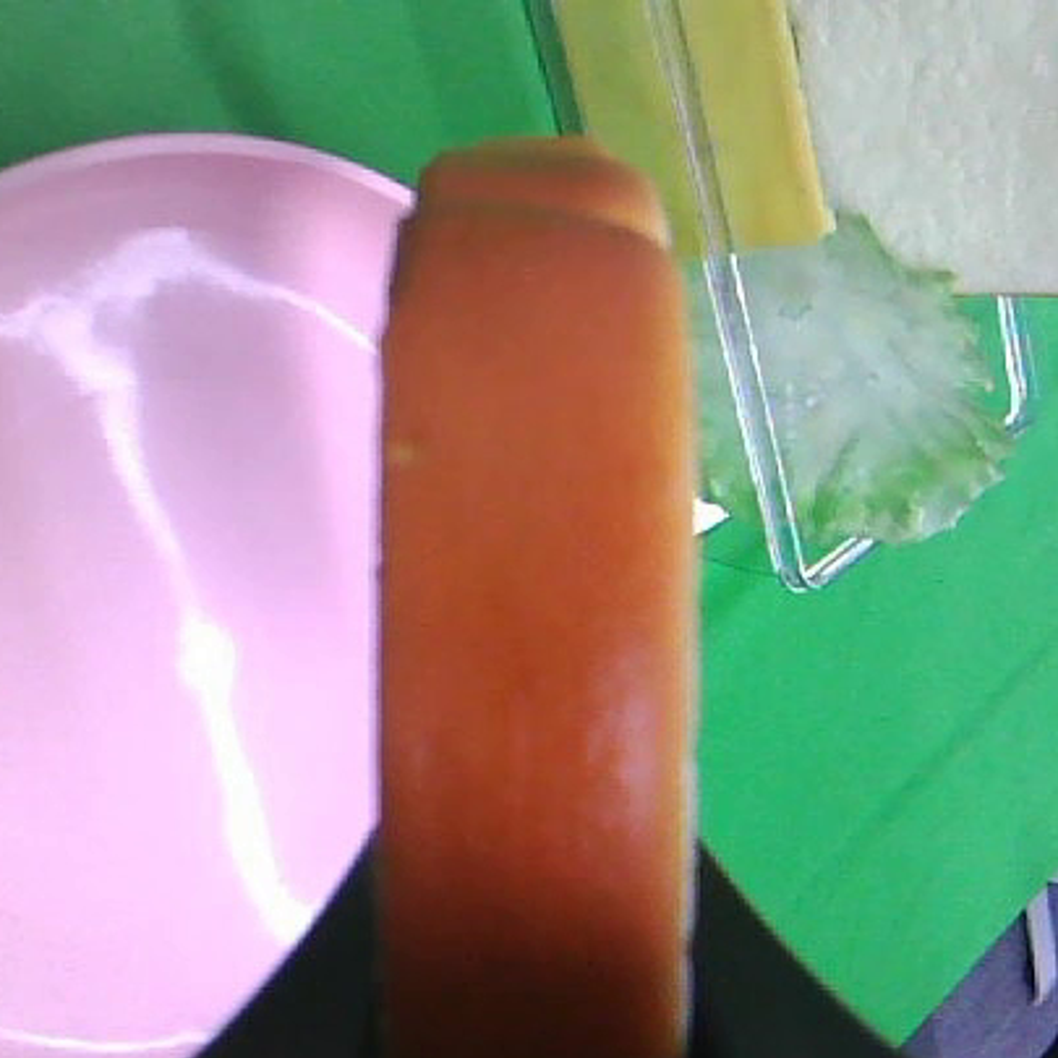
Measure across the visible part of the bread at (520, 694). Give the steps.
Actual size ≈ 1.8 cm
Edges: (383, 694), (694, 695)
Size in pixels = sqrt((694 - 383)^2 + (695 - 694)^2) = 311 px
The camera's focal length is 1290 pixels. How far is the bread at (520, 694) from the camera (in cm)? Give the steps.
Distance from the camera = focal length * actual size / size in pixels = 1290 * 1.8 / 311 = 7.5 cm
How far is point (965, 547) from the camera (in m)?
0.490
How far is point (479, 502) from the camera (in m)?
0.069
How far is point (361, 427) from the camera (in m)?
0.280
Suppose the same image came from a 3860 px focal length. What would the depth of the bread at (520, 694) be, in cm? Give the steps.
Distance from the camera = focal length * actual size / size in pixels = 3860 * 1.8 / 311 = 22.3 cm
